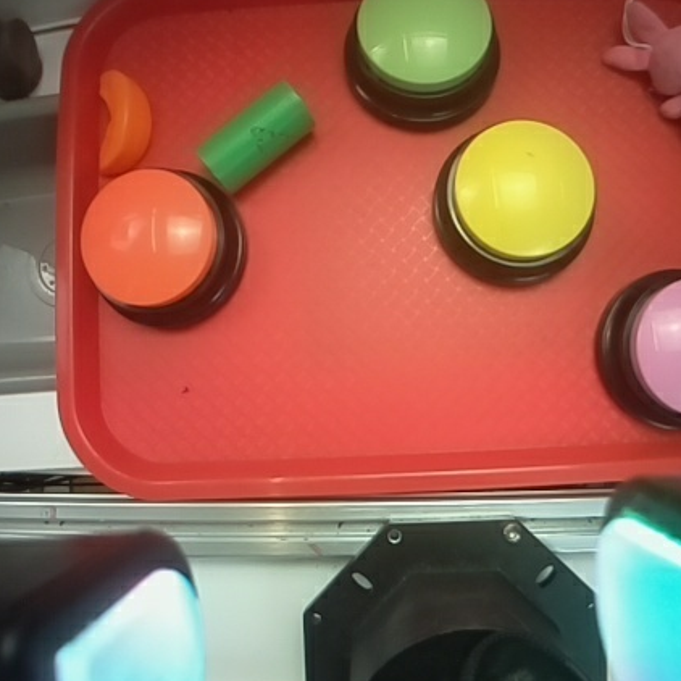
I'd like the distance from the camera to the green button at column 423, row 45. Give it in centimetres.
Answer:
26.9 centimetres
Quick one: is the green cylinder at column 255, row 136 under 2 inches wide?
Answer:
Yes
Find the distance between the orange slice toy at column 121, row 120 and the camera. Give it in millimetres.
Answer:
286 millimetres
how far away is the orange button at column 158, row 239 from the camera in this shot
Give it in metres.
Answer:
0.263 metres
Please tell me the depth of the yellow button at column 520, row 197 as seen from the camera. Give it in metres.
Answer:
0.267 metres
